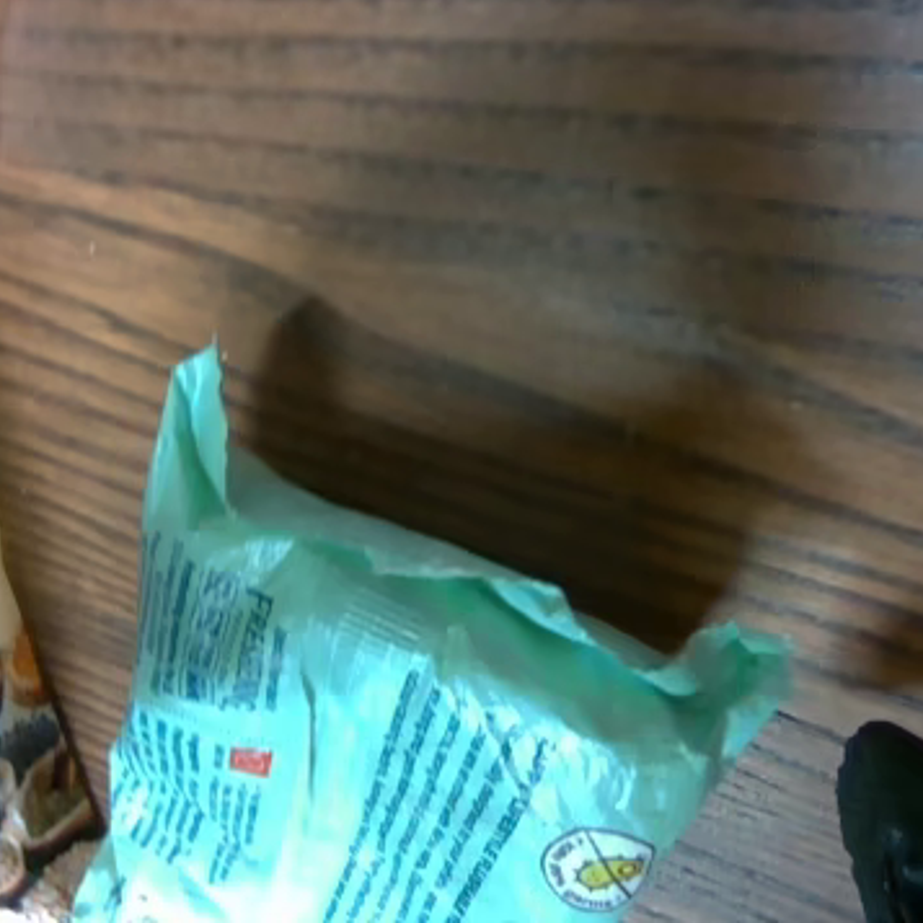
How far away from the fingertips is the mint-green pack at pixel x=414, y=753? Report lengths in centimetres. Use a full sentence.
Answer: The mint-green pack is located 0.5 centimeters from the end effector's fingertips.
